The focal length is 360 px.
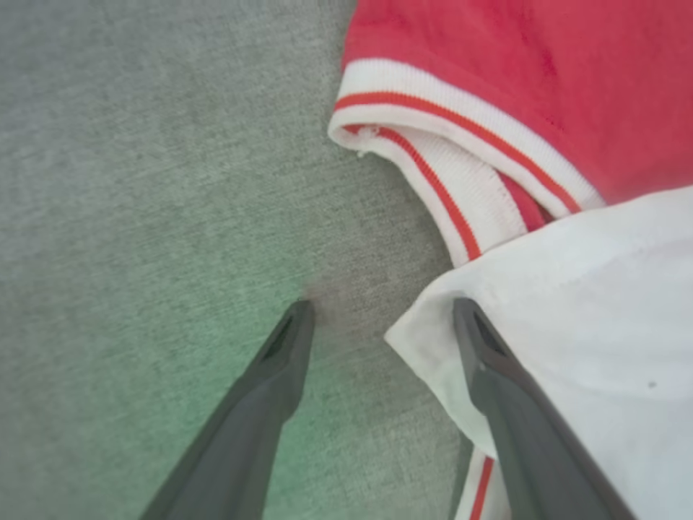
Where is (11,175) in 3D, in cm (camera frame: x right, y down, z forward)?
(-10.4, -2.6, 11.6)

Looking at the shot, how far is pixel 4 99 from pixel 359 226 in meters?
0.12

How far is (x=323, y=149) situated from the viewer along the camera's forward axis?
10.9 cm

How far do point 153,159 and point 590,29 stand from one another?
0.14m

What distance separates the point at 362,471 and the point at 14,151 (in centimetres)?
14.8

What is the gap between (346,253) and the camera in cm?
11.0

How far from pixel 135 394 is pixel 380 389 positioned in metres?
0.07

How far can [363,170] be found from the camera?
0.357ft

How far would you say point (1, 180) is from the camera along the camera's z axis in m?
0.12

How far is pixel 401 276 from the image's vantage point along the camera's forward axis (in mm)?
109

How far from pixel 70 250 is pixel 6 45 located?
0.07 metres

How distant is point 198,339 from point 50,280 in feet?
0.16

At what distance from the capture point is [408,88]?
0.09m

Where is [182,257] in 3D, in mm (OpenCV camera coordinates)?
(-49, -1, 113)

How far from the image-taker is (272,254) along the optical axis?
0.364 ft

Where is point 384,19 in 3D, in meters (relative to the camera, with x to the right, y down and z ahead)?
(0.011, -0.070, 0.100)

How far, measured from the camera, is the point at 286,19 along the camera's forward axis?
4.33 inches

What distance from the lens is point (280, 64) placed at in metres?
0.11
